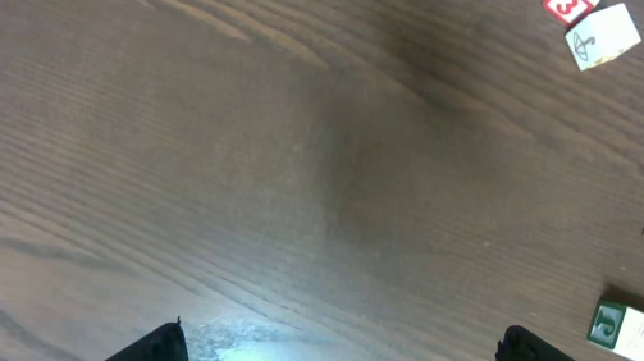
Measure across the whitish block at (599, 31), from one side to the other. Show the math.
Real span ≈ 3.4 cm
Edges: (591, 15), (613, 58)
Span in the image = sqrt((613 - 591)^2 + (58 - 15)^2) = 48 px
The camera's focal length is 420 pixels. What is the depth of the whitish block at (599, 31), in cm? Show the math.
Distance from the camera = focal length * real span / span in the image = 420 * 3.4 / 48 = 29.8 cm
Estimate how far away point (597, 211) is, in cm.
30.0
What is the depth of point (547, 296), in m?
0.29
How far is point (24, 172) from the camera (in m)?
0.29
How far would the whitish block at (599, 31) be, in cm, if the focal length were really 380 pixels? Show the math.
Distance from the camera = focal length * real span / span in the image = 380 * 3.4 / 48 = 26.9 cm
